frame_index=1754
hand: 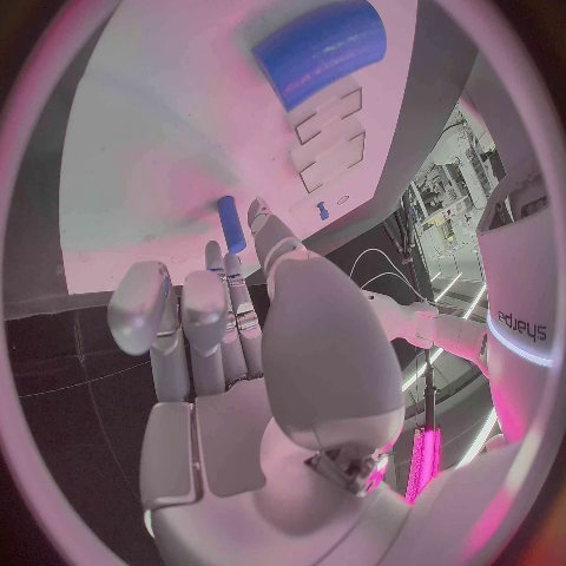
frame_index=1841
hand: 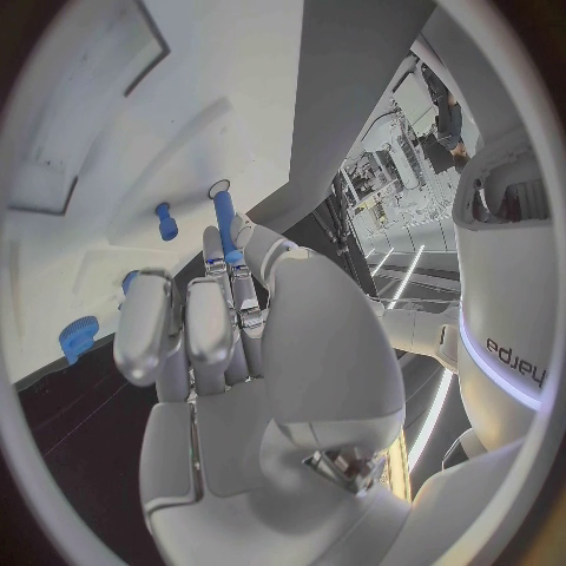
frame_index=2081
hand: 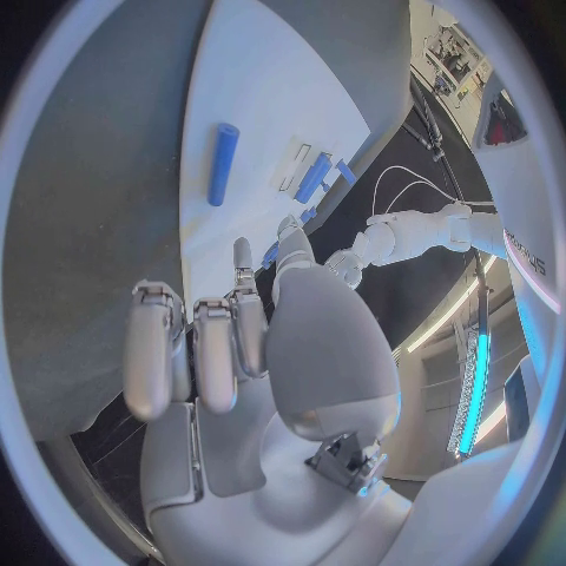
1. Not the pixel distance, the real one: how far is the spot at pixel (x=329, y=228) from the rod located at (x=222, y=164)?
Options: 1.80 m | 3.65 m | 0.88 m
0.88 m
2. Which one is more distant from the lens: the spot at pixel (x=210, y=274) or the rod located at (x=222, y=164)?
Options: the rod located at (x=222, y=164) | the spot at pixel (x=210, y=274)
the spot at pixel (x=210, y=274)
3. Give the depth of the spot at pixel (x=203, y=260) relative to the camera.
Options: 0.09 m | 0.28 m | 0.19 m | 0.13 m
0.19 m
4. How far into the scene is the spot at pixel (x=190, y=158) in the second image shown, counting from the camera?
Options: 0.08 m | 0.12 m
0.08 m
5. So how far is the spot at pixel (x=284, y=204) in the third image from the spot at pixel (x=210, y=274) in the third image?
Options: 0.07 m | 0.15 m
0.15 m
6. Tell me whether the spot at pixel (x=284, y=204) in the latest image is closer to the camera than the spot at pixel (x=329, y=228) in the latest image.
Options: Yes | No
Yes
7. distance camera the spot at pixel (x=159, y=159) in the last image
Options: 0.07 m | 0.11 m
0.07 m
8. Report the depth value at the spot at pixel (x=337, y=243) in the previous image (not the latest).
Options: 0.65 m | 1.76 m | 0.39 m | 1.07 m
0.65 m
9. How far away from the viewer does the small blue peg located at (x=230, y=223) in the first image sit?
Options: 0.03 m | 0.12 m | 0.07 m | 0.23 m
0.12 m
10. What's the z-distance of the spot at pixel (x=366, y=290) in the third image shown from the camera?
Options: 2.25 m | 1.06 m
1.06 m
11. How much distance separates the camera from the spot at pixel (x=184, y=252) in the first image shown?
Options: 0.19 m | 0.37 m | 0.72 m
0.19 m
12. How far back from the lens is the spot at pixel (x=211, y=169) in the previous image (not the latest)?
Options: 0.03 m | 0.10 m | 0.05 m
0.10 m
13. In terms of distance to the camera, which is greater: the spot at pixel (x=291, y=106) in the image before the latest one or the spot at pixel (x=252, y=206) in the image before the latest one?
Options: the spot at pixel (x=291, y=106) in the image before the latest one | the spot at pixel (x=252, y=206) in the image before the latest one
the spot at pixel (x=252, y=206) in the image before the latest one
